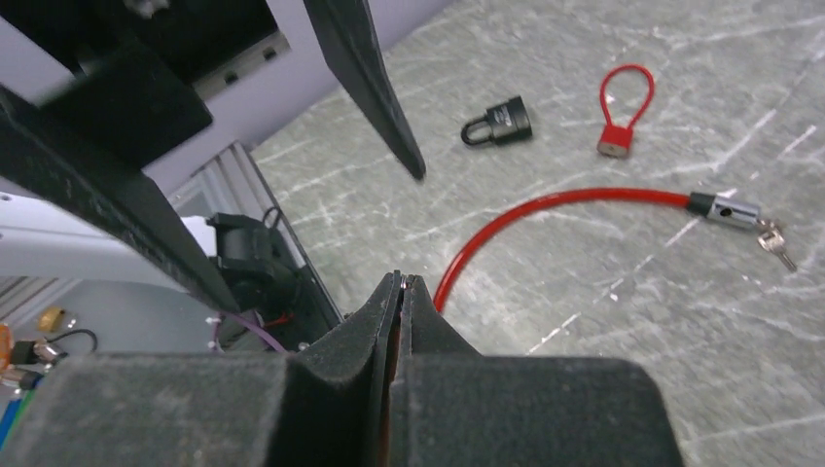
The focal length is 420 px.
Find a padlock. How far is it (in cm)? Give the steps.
Pixel: (505, 119)
Edges: (462, 139), (527, 115)
Size in the image = √((527 - 462)² + (139 - 115)²) = 69 px
True size ≈ 8.8 cm
Depth = focal length · true size / size in the image = 420 · 8.8 / 69 = 53.6 cm
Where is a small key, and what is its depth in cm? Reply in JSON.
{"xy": [771, 240], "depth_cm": 41.0}
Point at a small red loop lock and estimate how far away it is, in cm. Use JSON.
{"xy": [617, 135], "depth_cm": 48.9}
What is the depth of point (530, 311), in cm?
45.3
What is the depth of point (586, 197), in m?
0.48
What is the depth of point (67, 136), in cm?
14.0
